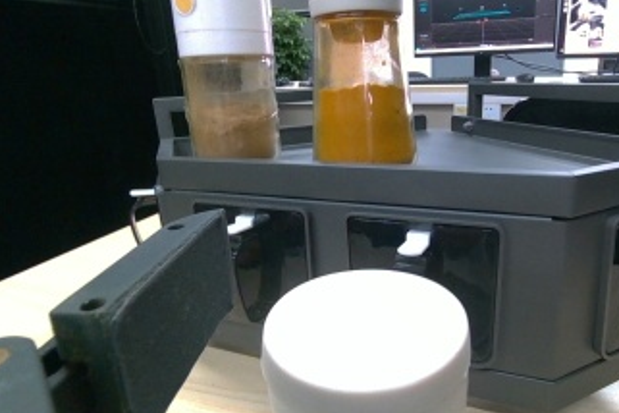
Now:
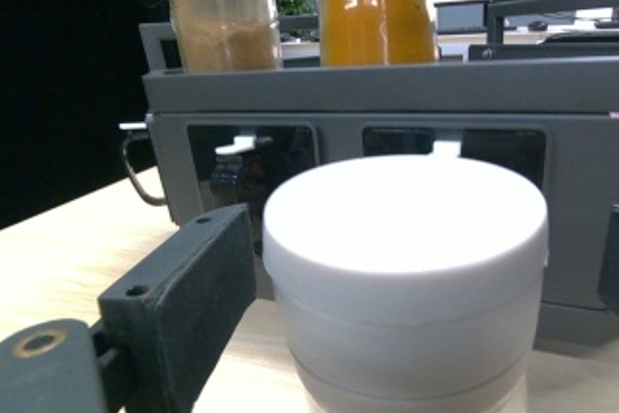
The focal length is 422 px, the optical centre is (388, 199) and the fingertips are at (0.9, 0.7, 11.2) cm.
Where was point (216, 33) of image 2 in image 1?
[224, 123]
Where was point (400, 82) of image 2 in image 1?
[380, 179]
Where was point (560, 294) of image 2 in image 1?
[516, 365]
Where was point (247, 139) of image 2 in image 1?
[247, 219]
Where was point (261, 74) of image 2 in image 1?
[261, 163]
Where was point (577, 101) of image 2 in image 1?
[525, 205]
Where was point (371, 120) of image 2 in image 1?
[354, 210]
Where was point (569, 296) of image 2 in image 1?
[525, 367]
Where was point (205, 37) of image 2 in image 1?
[213, 126]
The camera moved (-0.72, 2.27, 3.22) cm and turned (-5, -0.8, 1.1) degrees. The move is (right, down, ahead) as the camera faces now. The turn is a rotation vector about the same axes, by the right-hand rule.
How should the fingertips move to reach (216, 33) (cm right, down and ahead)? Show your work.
Match in image 1: (224, 123)
Lens distortion: small
Without the rotation = (224, 123) rotated by (5, 0.8, -1.1) degrees = (226, 88)
Shift in y = 88 − 33 = 55 px
Pixels from centre = 88 − 199 = -111 px
Depth = (focal length × move down − pixels from centre × move ahead) / shift = (422 × 2.27 − (-111) × 3.22) / 55 = (957.94 − (-357.42)) / 55 = 1315.36 / 55 = 23.9 cm
Right of the camera = (x − centre x) × depth / focal length = (216 − 388) × 23.9 / 422 = -9.7 cm
Down from the camera = (y − centre y) × depth / focal length = (33 − 199) × 23.9 / 422 = -9.4 cm
From the fingertips = (right, down, depth) − fingertips = (-9.7, -9.4, 23.9) − (0.9, 0.7, 11.2) = (-10.6, -10.1, 12.7) cm
Between the fingers? no
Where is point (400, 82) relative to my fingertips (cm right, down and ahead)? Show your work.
Match in image 1: (380, 179)
Lens distortion: small
Without the rotation = (380, 179) rotated by (5, 0.8, -1.1) degrees = (385, 142)
Shift in y = 142 − 82 = 60 px
Pixels from centre = 142 − 199 = -57 px
Depth = (focal length × move down − pixels from centre × move ahead) / shift = (422 × 2.27 − (-57) × 3.22) / 60 = (957.94 − (-183.54)) / 60 = 1141.48 / 60 = 19.0 cm
Right of the camera = (x − centre x) × depth / focal length = (400 − 388) × 19.0 / 422 = 0.5 cm
Down from the camera = (y − centre y) × depth / focal length = (82 − 199) × 19.0 / 422 = -5.3 cm
From the fingertips = (right, down, depth) − fingertips = (0.5, -5.3, 19.0) − (0.9, 0.7, 11.2) = (-0.4, -6.0, 7.8) cm
Between the fingers? no
